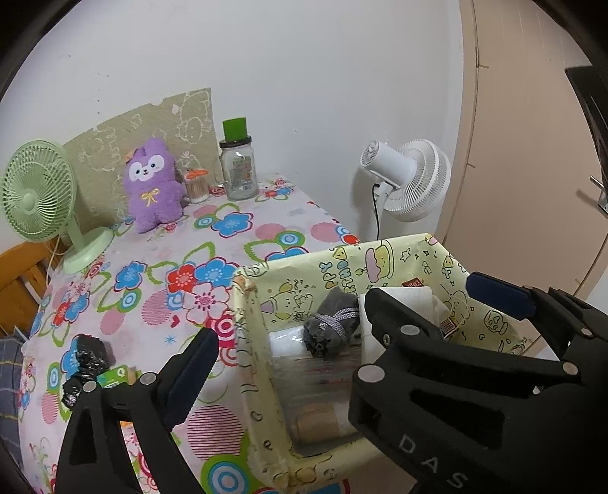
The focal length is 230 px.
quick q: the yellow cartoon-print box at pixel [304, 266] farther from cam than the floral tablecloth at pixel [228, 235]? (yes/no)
No.

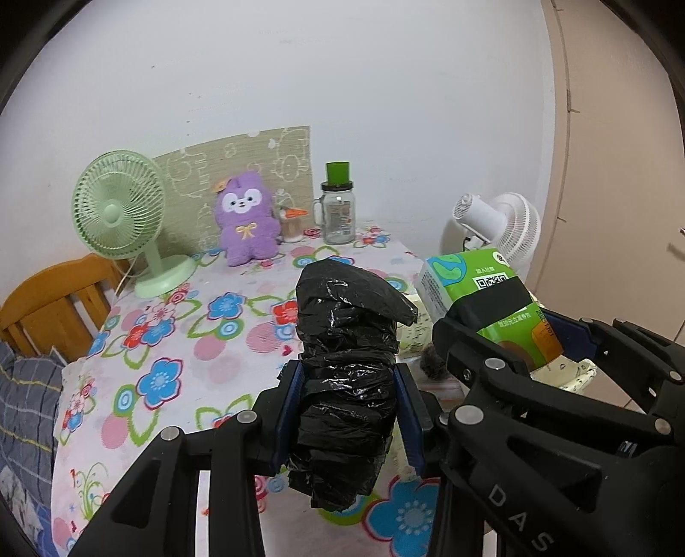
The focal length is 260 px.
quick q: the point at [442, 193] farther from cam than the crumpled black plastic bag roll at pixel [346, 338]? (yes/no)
Yes.

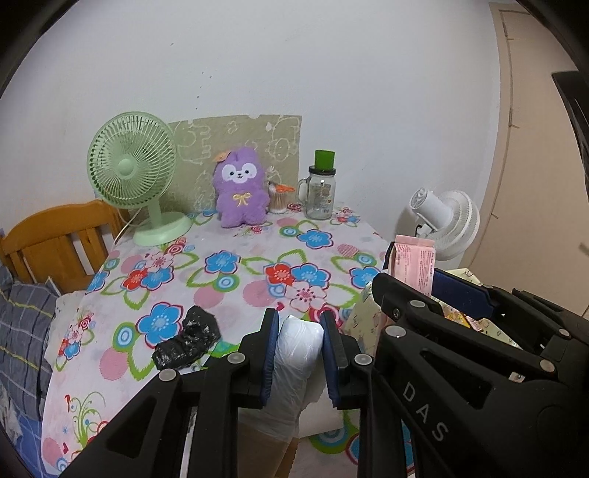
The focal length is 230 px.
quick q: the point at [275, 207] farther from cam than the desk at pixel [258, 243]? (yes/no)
Yes.

